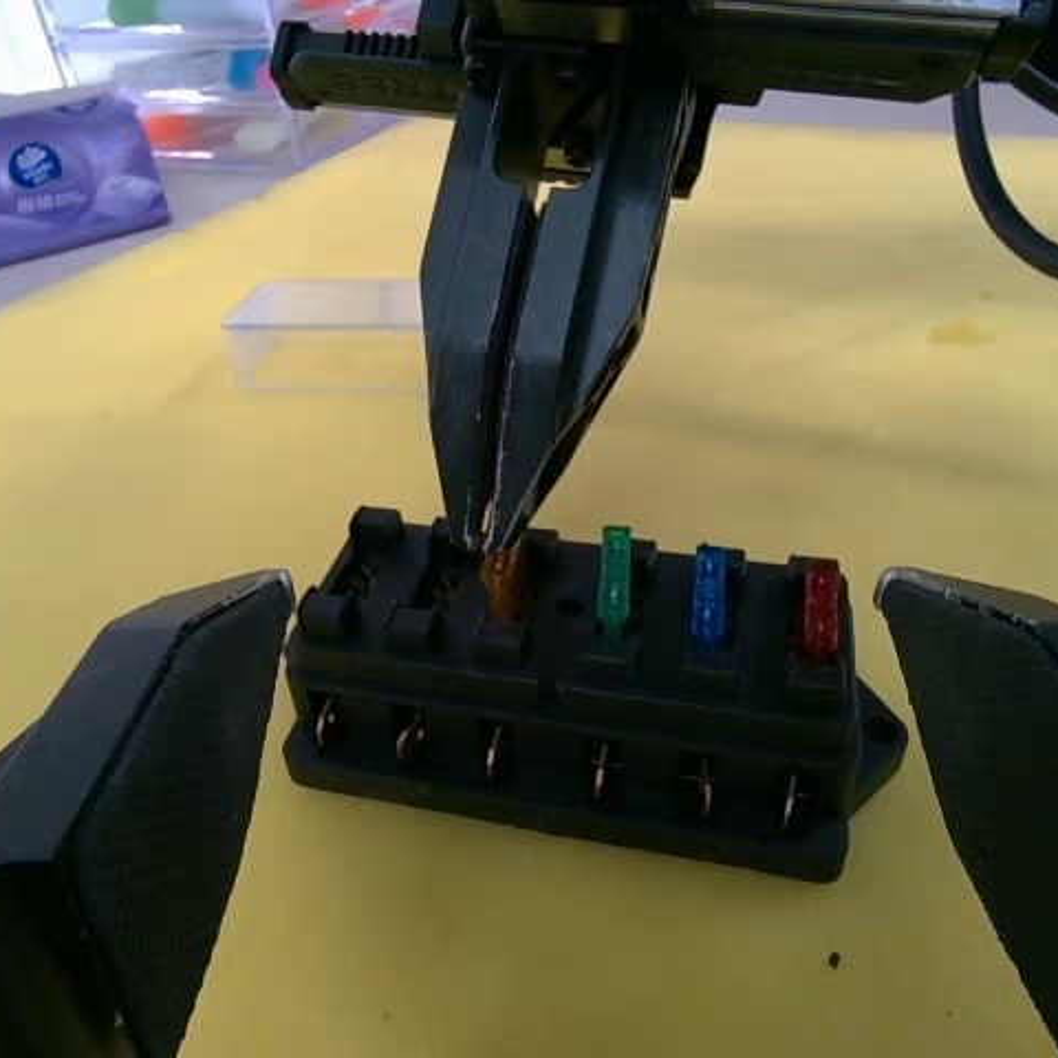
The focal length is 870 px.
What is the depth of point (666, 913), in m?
0.13
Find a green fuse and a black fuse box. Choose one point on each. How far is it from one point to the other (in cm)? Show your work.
Green fuse: pixel (613, 605), depth ≈ 13.7 cm
Black fuse box: pixel (739, 750), depth ≈ 13.0 cm
Difference in the image plane ≈ 2.8 cm
Depth difference = 13.7 - 13.0 = 0.7 cm
Straight-line distance = √(difference in the image plane² + depth difference²) = √(2.8² + 0.7²) = 2.9 cm
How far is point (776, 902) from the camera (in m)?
0.13
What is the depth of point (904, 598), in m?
0.10
